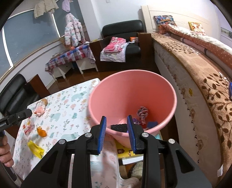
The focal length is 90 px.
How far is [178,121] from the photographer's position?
474 mm

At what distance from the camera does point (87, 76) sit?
59.93 inches

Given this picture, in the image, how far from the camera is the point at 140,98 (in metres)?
0.345

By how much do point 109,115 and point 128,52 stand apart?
1072mm

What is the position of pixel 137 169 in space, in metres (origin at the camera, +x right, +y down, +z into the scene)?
(0.124, 0.435, 0.373)

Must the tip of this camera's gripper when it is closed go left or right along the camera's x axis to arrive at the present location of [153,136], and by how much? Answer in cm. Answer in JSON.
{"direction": "right", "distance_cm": 3.4}

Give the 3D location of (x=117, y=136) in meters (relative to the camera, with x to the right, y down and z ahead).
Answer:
(0.001, 0.078, 0.157)

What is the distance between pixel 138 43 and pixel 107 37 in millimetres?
617

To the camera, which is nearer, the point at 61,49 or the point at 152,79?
the point at 152,79

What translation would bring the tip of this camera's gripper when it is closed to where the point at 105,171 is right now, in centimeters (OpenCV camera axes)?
(-2.4, 12.6, 0.9)

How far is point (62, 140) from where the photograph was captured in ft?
0.212

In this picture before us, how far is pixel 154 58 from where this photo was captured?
3.688 feet

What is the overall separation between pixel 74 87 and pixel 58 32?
2.604 m

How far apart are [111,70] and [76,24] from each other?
4.042ft

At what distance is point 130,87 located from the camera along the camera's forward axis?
0.325 meters

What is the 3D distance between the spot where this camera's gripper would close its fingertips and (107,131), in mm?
41

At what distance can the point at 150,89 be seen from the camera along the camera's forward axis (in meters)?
0.293

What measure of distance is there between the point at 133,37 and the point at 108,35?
0.513 meters

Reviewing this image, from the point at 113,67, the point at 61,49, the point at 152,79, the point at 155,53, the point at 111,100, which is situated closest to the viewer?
the point at 152,79

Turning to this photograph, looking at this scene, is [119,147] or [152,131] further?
[119,147]

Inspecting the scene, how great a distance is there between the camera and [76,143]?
64mm

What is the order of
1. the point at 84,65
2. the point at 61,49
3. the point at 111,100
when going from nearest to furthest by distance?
the point at 111,100, the point at 84,65, the point at 61,49

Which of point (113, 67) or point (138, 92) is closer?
point (138, 92)

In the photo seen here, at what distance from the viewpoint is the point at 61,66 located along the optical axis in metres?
1.648

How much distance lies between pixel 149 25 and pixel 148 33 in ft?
1.991

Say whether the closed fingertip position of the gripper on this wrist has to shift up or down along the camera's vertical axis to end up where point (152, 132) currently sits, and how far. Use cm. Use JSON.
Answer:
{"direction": "down", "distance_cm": 2.9}

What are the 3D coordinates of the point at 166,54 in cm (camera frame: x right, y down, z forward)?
(43.5, -35.6, 62.4)
